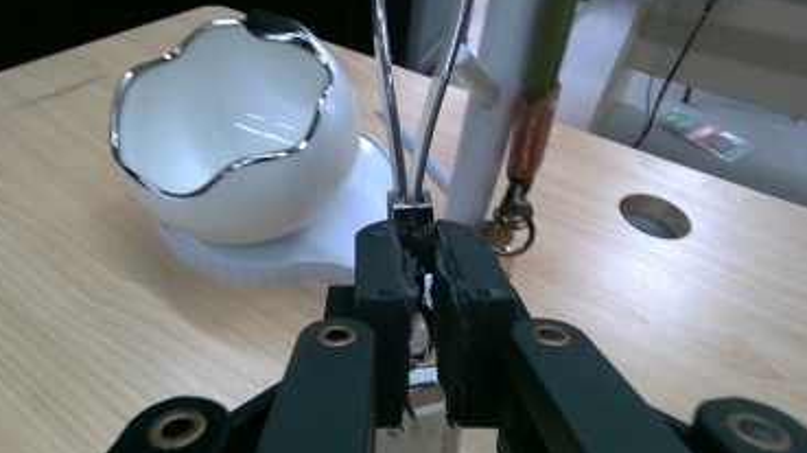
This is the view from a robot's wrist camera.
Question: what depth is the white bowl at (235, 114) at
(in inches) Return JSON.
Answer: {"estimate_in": 12.2}

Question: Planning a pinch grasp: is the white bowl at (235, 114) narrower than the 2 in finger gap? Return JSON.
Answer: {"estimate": false}

